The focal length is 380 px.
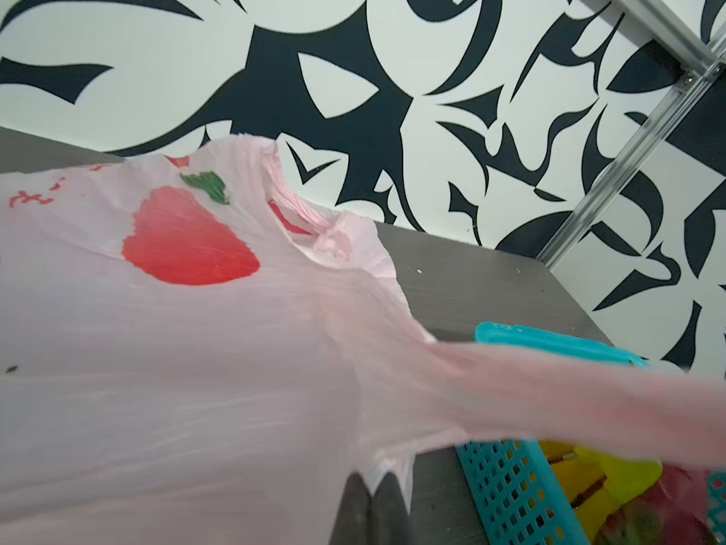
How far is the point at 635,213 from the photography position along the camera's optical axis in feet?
2.451

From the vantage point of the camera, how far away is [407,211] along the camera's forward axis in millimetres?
681

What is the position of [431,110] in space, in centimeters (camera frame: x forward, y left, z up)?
(58.4, -10.6, 22.9)

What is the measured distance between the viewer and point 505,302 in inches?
24.20

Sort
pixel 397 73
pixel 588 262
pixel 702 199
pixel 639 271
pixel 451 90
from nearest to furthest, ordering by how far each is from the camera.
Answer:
pixel 397 73, pixel 451 90, pixel 702 199, pixel 639 271, pixel 588 262

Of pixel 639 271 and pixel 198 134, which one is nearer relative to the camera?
pixel 198 134

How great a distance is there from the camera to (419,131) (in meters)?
0.598

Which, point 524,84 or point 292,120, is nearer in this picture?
point 292,120

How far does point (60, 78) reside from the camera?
1.382 feet

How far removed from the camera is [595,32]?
23.05 inches

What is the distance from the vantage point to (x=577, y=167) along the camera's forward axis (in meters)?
0.749

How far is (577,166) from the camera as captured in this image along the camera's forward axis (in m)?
0.749

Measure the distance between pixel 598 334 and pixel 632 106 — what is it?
39.4 centimetres

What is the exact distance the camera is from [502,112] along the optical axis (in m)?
0.626

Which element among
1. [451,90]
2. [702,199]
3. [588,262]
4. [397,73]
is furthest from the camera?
[588,262]

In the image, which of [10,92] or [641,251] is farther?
[641,251]

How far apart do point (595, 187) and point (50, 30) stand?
89.7cm

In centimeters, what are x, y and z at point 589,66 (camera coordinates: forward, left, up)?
(62.2, -36.9, 31.2)

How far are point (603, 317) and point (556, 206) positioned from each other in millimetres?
233

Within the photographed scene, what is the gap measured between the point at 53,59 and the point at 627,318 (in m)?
0.943

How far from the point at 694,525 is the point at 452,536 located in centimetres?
16.6

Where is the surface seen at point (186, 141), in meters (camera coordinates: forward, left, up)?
(0.498, 0.225, 0.157)

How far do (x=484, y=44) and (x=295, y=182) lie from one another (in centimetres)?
32.6
